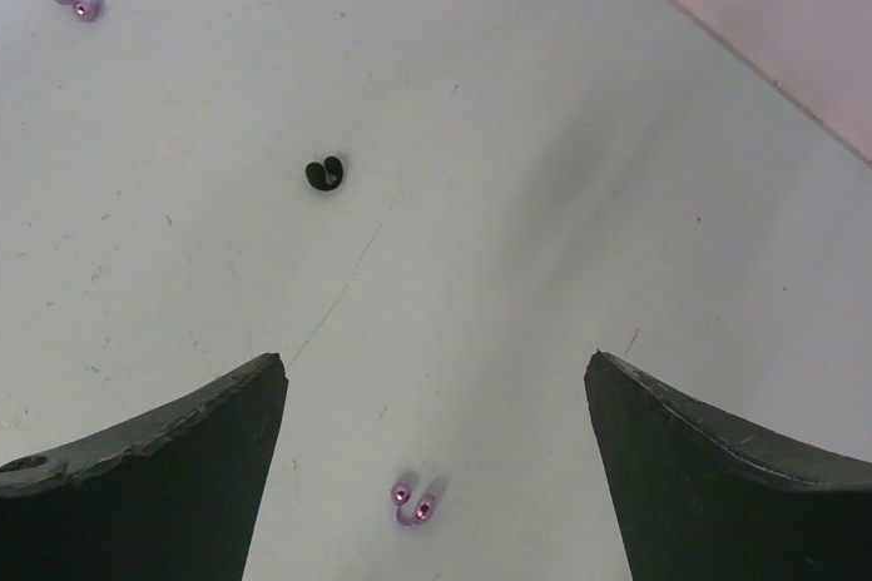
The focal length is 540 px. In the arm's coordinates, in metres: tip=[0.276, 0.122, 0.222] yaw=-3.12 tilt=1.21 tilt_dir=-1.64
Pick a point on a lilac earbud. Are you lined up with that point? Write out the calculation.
Lilac earbud: at (407, 522)
Where the gripper would land, going straight down: (360, 427)
Gap right in the picture ≈ 0.032 m
Gap up in the picture ≈ -0.058 m
Picture right, in the arm's axes = (cos(yaw), sin(yaw)) = (cos(-3.12), sin(-3.12)) = (-1.000, -0.022)
Picture up, in the arm's axes = (-sin(yaw), cos(yaw)) = (0.022, -1.000)
Move = gap right × picture right + gap up × picture up = 0.032 × (-1.000, -0.022) + (-0.058) × (0.022, -1.000) = (-0.033, 0.057) m
New position = tip + move = (0.276, 0.122) + (-0.033, 0.057) = (0.243, 0.179) m
Length of the move = √((-0.033)² + 0.057²) = 0.066 m
Lined up (within 0.02 m)? 0.066 ≥ 0.02, so no
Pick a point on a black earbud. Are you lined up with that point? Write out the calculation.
Black earbud: at (323, 174)
Where the gripper would land, going straight down: (360, 427)
Gap right in the picture ≈ -0.034 m
Gap up in the picture ≈ 0.170 m
Picture right, in the arm's axes = (cos(yaw), sin(yaw)) = (cos(-3.12), sin(-3.12)) = (-1.000, -0.022)
Picture up, in the arm's axes = (-sin(yaw), cos(yaw)) = (0.022, -1.000)
Move = gap right × picture right + gap up × picture up = -0.034 × (-1.000, -0.022) + 0.170 × (0.022, -1.000) = (0.038, -0.169) m
New position = tip + move = (0.276, 0.122) + (0.038, -0.169) = (0.314, -0.047) m
Length of the move = √(0.038² + (-0.169)²) = 0.173 m
Lined up (within 0.02 m)? 0.173 ≥ 0.02, so no
